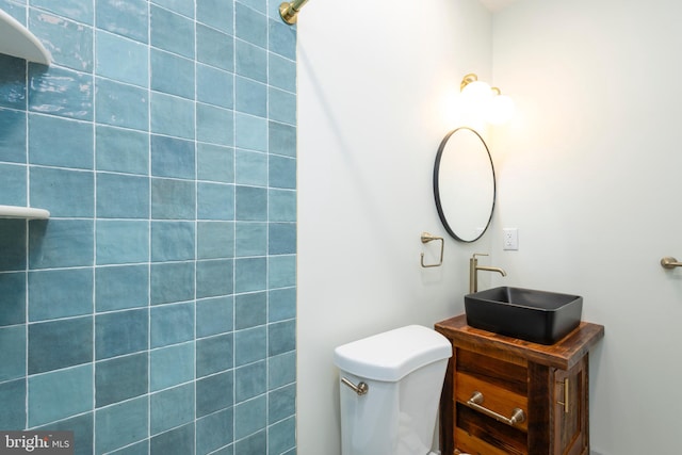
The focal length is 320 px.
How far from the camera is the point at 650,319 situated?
140 centimetres

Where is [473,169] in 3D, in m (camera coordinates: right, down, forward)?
(0.71, -0.31, 1.74)

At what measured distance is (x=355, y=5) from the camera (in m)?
1.22

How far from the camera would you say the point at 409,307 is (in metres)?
1.44

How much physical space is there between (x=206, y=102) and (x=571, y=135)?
1.69m

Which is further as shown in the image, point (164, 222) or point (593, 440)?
point (593, 440)

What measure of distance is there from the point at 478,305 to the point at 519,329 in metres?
0.17

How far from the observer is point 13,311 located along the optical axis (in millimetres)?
622

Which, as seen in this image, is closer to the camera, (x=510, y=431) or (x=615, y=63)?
(x=510, y=431)

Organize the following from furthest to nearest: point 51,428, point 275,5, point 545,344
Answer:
point 545,344 → point 275,5 → point 51,428

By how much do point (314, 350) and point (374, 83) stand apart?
103 cm

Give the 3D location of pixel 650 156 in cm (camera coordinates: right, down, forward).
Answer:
(134, -31, 141)

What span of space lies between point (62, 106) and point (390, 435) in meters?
1.19

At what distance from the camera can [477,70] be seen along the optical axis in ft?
6.01

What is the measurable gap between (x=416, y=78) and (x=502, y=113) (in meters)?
0.57

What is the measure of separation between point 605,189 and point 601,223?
16 cm

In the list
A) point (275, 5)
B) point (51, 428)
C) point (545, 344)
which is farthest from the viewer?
point (545, 344)

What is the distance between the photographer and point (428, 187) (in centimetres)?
153

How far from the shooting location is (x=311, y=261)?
3.57 feet

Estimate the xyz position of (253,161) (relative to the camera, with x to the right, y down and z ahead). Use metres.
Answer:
(-0.26, -0.19, 0.94)

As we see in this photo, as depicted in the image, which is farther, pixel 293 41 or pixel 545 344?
pixel 545 344

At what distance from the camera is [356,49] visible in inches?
48.1

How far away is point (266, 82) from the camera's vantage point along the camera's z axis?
3.18 ft
